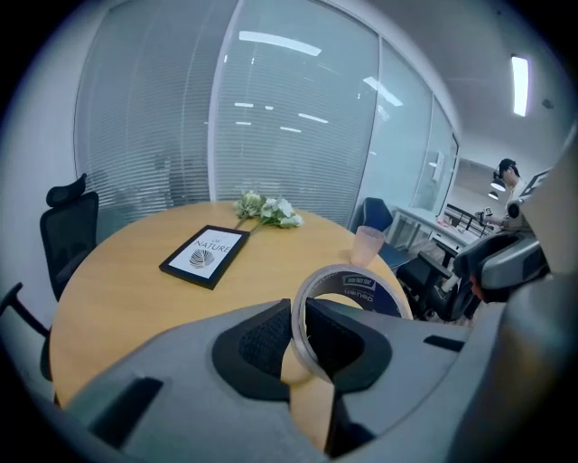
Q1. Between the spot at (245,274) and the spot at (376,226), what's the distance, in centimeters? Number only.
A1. 114.4

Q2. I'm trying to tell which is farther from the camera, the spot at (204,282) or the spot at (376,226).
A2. spot at (376,226)

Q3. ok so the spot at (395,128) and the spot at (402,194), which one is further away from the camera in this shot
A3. spot at (402,194)

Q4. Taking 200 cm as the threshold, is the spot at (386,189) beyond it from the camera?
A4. No.

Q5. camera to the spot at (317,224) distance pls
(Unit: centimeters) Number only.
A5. 58.0

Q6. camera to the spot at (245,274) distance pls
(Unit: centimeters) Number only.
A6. 28.1

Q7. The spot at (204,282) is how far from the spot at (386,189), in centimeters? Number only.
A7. 147.1

